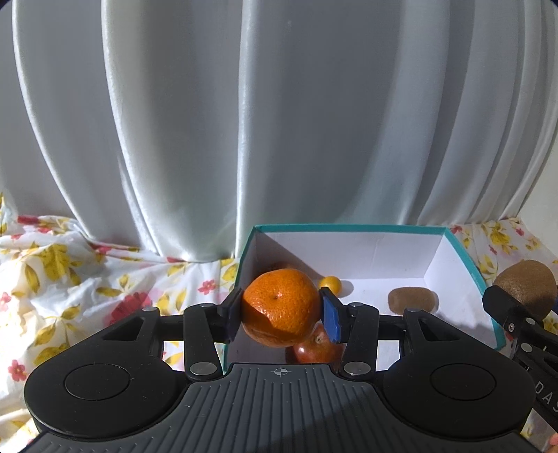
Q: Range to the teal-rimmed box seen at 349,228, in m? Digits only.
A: 0.344
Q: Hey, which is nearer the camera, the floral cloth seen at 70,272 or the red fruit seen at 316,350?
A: red fruit
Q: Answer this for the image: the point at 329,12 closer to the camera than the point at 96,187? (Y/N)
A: Y
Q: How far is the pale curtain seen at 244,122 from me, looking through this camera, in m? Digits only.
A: 0.286
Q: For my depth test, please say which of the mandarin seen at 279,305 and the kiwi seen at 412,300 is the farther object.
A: kiwi
